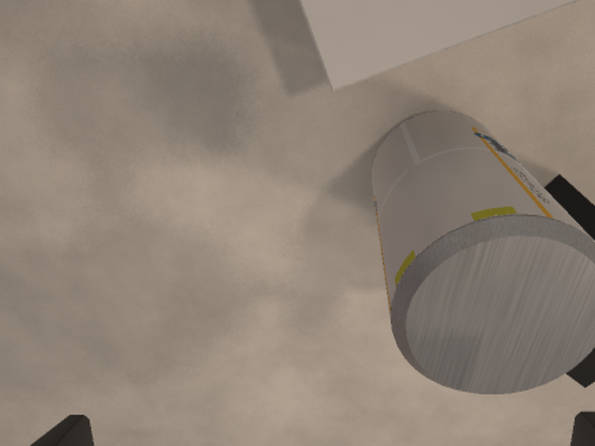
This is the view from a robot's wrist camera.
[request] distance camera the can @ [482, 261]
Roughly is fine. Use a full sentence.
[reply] From the look of it, the can @ [482, 261] is 13 centimeters from the camera.
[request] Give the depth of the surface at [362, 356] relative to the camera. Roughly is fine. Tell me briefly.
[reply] The surface at [362, 356] is at a depth of 30 centimeters.
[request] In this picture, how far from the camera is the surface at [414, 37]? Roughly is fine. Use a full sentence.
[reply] Measured from the camera, the surface at [414, 37] is 15 centimeters away.
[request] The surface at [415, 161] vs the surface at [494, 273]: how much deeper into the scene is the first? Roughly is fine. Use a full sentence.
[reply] Along the optical axis, the surface at [415, 161] is offset behind the surface at [494, 273] by 5 centimeters.
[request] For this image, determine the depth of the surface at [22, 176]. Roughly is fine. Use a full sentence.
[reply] Along the camera's viewing axis, the surface at [22, 176] is 26 centimeters out.
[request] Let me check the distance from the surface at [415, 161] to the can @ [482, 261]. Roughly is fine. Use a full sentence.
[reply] The direct distance between the surface at [415, 161] and the can @ [482, 261] works out to 6 centimeters.
